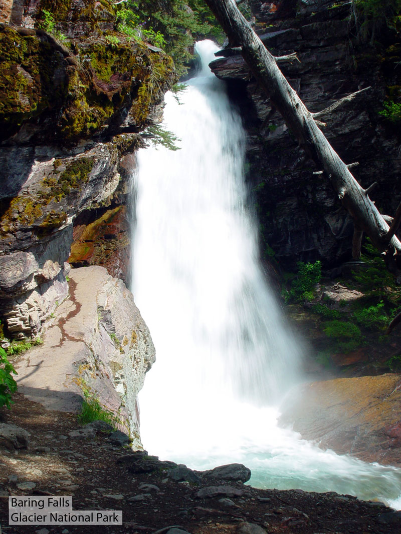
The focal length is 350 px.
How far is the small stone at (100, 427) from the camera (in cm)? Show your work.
Opposite edges: (85, 427), (110, 424)
True size ≈ 30.8 cm
Apparent size = √((110 − 85)² + (427 − 424)²) = 25 px
Depth = focal length × true size ÷ apparent size = 350 × 30.8 ÷ 25 = 431.2 cm
